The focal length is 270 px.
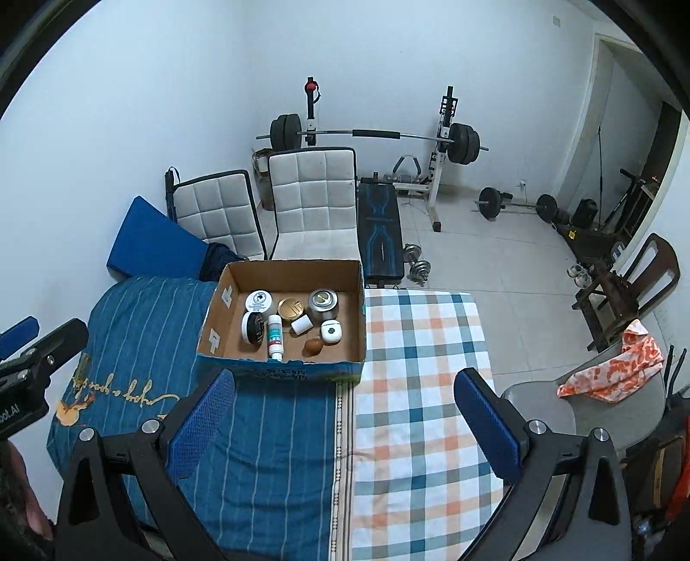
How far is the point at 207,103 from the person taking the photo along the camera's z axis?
1004 mm

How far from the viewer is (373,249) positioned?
1.60 m

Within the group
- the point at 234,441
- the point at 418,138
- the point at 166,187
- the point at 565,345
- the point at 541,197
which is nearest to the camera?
the point at 234,441

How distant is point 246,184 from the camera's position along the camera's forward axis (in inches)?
37.89

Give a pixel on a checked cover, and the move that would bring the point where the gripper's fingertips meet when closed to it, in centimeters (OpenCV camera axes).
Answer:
(423,367), offset (17.1, 13.0, 41.8)

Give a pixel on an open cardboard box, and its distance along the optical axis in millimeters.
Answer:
[214,319], 534 millimeters

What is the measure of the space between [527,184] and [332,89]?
6.638 ft

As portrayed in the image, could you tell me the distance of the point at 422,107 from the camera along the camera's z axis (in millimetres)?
1605

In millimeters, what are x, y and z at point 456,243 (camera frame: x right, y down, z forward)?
(842, -364, 1842)

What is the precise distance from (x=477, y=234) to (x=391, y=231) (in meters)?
0.81

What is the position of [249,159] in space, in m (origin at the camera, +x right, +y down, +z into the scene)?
(-0.725, -0.994, 1.715)

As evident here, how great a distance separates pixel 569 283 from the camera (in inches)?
63.02

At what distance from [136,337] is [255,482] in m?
0.50

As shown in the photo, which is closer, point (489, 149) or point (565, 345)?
point (565, 345)

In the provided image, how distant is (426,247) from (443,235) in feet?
0.76

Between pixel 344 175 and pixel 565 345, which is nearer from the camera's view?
pixel 344 175

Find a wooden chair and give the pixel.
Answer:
[625,285]

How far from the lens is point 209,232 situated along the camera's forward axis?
42.49 inches

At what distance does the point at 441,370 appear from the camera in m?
0.54

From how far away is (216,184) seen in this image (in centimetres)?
94.1
